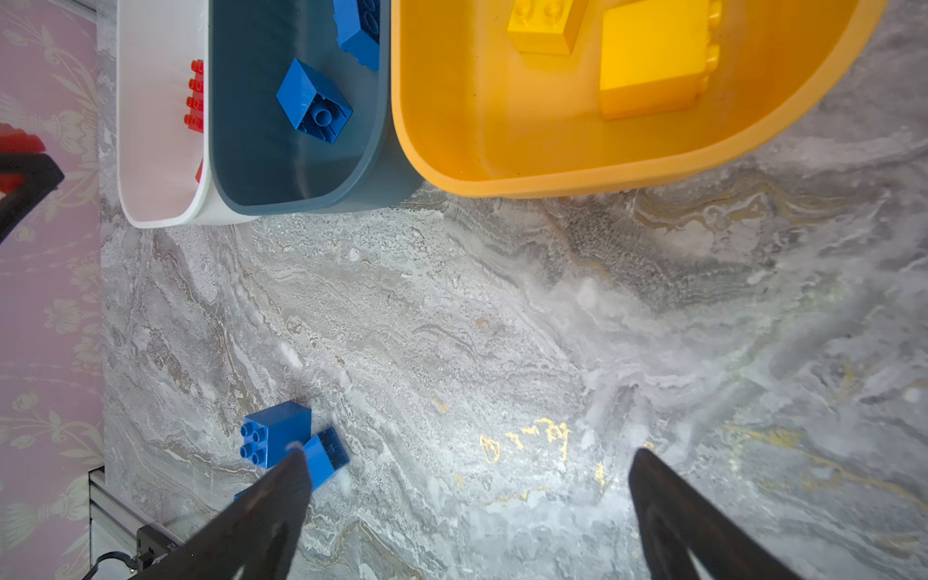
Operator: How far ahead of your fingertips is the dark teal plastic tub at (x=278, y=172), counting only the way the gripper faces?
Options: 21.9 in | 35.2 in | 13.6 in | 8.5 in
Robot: 8.5 in
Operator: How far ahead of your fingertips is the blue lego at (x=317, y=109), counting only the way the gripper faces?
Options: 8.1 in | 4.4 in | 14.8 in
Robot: 8.1 in
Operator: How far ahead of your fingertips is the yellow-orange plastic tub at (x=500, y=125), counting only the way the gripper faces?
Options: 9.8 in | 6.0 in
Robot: 6.0 in
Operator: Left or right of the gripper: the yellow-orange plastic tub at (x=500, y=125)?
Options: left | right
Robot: right
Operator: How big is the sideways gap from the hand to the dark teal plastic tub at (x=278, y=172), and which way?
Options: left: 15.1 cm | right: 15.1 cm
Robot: left: 15.1 cm
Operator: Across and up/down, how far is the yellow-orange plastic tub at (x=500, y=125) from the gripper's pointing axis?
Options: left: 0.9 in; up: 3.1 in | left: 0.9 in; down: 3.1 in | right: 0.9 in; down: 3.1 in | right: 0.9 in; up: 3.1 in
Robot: right: 0.9 in; up: 3.1 in
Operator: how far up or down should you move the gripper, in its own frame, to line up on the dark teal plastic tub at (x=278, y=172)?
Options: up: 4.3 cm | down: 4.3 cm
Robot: up: 4.3 cm
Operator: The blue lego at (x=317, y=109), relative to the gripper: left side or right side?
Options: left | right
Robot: left
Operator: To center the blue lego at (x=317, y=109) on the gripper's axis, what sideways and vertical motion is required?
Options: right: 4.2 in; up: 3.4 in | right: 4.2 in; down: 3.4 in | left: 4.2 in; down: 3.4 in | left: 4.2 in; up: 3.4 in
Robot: left: 4.2 in; up: 3.4 in
